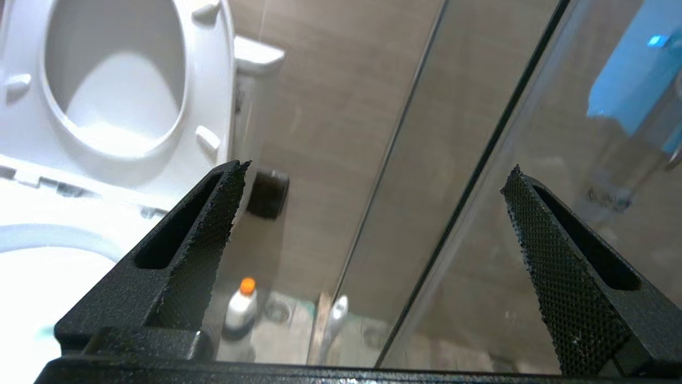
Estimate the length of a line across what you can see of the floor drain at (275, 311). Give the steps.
Real size ≈ 8.3 cm
Edge pixels: (264, 307), (290, 316)
Apparent size = √((290 - 264)² + (316 - 307)²) = 28 px
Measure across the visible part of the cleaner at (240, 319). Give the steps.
Real size ≈ 6.5 cm
Edge pixels: (224, 318), (254, 320)
Apparent size = √((254 - 224)² + (320 - 318)²) = 30 px
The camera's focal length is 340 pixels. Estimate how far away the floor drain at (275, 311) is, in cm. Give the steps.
Depth = focal length × real size / apparent size = 340 × 8.3 / 28 = 100.8 cm
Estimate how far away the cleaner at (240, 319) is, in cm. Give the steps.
Depth = focal length × real size / apparent size = 340 × 6.5 / 30 = 73.7 cm
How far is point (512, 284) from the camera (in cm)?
99.9
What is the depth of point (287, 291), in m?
1.09
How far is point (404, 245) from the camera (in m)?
0.97
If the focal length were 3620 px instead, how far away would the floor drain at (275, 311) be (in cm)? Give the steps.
Depth = focal length × real size / apparent size = 3620 × 8.3 / 28 = 1073.1 cm
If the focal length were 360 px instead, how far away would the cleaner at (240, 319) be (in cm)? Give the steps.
Depth = focal length × real size / apparent size = 360 × 6.5 / 30 = 78.0 cm
